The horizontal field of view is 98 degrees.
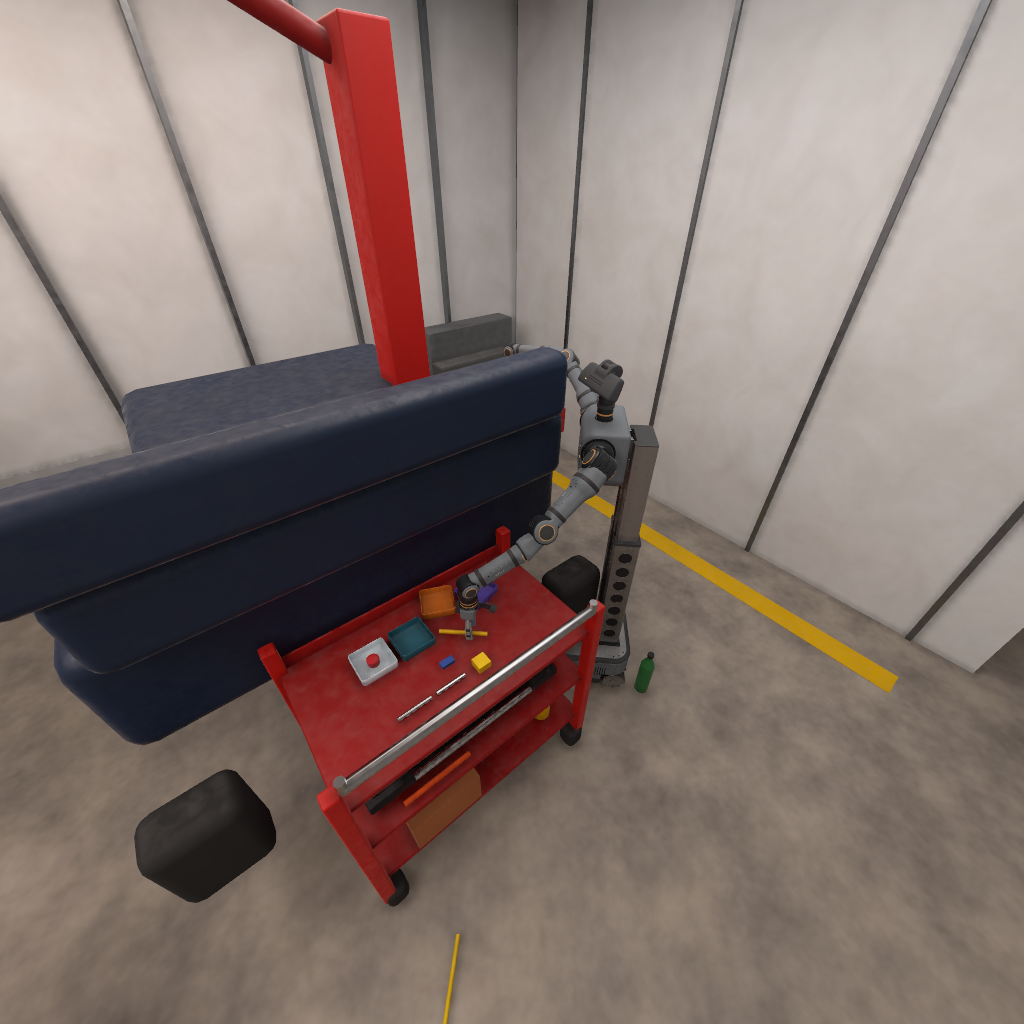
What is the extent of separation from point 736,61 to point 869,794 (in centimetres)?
357.5

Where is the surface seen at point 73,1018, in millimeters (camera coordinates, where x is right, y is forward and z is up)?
(-1434, 1439, -1657)

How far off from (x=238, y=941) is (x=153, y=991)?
258 millimetres

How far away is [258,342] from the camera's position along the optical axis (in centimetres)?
304.1

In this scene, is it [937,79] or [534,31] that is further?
[534,31]

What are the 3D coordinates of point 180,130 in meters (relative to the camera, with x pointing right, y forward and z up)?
(-1.775, 2.355, 2.043)

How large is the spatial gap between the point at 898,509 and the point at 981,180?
1487mm

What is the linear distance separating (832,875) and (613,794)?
859mm

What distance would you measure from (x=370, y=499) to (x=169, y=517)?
1.651 ft

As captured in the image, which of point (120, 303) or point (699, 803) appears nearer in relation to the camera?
point (699, 803)

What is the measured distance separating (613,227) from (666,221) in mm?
430

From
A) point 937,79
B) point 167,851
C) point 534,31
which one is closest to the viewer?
point 167,851

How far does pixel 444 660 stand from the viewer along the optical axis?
153.4 cm

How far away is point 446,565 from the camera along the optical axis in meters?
1.887

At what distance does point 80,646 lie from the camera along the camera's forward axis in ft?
3.435

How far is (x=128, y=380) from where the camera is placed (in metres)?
2.705

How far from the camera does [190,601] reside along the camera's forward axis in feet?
3.797

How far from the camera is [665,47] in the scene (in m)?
2.439

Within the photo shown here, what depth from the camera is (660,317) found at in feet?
10.091

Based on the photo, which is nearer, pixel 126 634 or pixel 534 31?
pixel 126 634

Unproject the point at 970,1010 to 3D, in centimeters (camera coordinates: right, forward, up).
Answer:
(151.3, 145.2, -164.5)

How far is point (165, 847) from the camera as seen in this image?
1.232 metres

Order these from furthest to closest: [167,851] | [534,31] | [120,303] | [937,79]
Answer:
[534,31] → [120,303] → [937,79] → [167,851]
